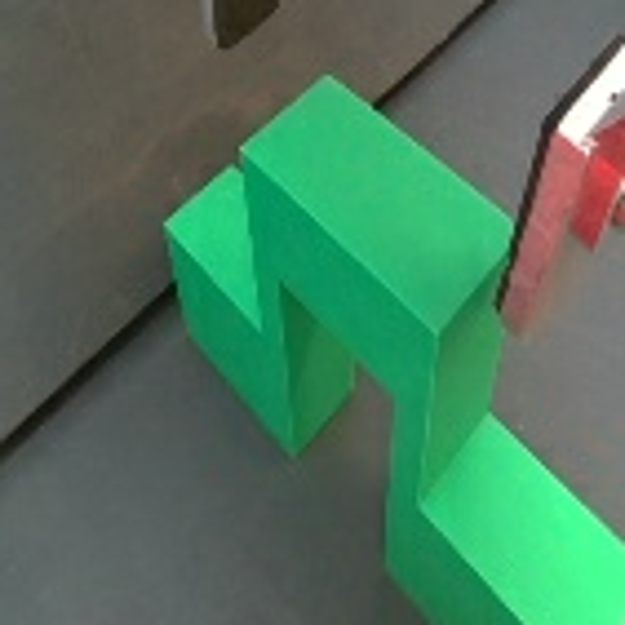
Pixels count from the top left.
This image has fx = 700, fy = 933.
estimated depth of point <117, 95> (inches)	10.1
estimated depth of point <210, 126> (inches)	10.8
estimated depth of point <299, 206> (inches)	6.2
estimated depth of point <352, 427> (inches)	9.6
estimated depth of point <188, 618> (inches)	8.5
